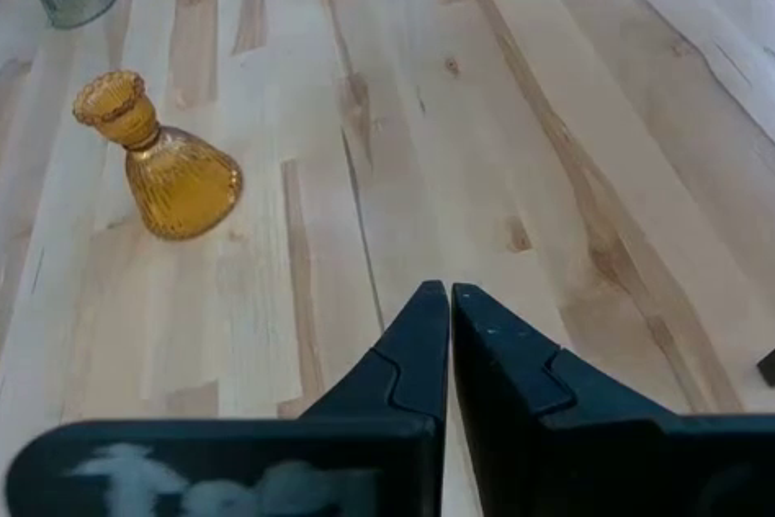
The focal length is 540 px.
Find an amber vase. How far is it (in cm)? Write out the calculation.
Location: (183, 175)
Opposite edges: (112, 72), (211, 226)
Size in pixels = √((211 − 112)² + (226 − 72)²) = 183 px
Real size ≈ 10.0 cm
Depth = focal length × real size ÷ size in pixels = 540 × 10.0 ÷ 183 = 29.5 cm
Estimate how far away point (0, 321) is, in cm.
32.0
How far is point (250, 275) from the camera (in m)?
0.304
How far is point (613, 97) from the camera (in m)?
0.326
